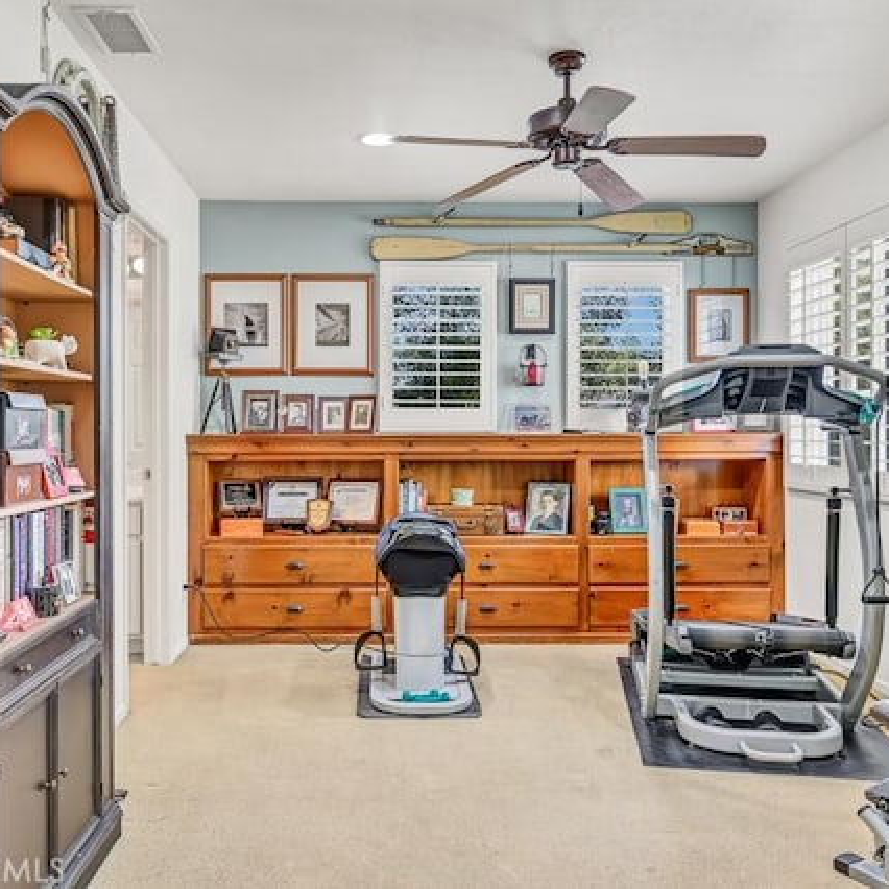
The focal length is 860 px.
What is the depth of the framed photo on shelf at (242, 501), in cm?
566.0
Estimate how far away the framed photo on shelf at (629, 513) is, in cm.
557.8
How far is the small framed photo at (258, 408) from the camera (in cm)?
569.1
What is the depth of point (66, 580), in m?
2.500
